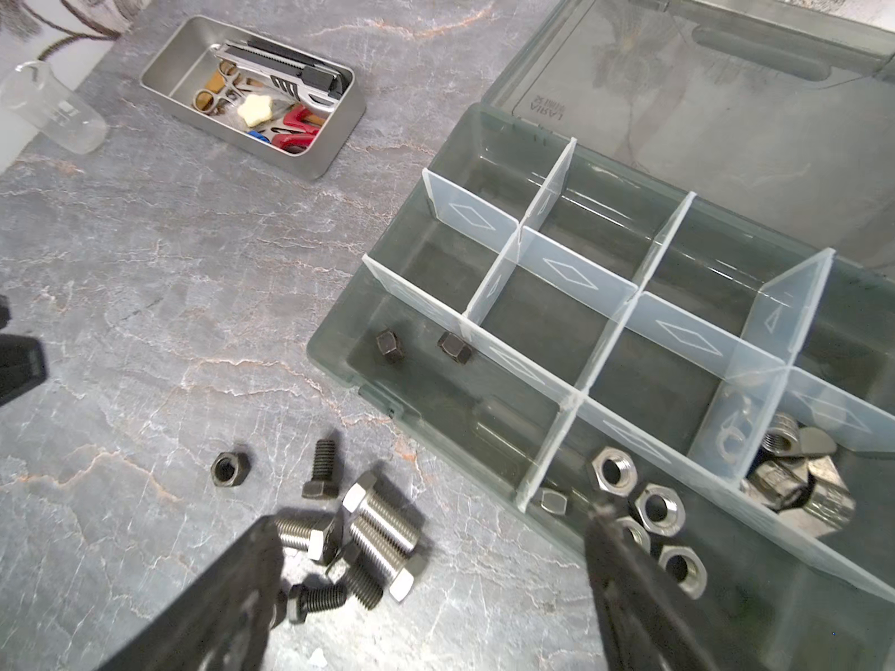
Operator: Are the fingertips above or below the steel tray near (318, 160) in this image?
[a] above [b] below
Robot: [b] below
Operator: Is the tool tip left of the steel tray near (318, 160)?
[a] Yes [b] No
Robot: [b] No
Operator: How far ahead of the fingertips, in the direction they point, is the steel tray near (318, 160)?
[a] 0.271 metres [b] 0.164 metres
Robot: [a] 0.271 metres
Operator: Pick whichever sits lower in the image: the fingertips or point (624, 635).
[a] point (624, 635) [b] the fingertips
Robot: [a] point (624, 635)
